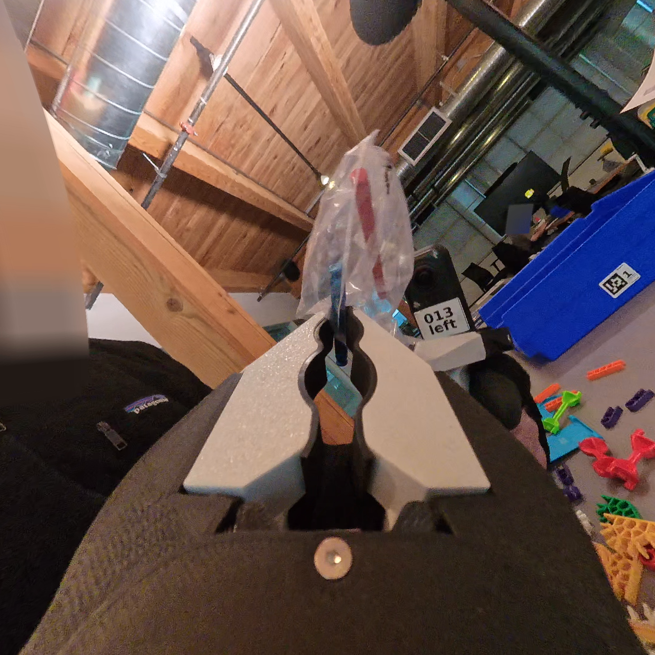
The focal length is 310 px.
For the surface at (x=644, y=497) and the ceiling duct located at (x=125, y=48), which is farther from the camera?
ceiling duct located at (x=125, y=48)

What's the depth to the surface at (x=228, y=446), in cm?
7.1

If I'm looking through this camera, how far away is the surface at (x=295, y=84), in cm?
306.8

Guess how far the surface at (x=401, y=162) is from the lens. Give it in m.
4.526

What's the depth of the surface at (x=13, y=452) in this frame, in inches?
8.8

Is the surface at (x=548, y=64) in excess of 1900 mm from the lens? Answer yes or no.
No

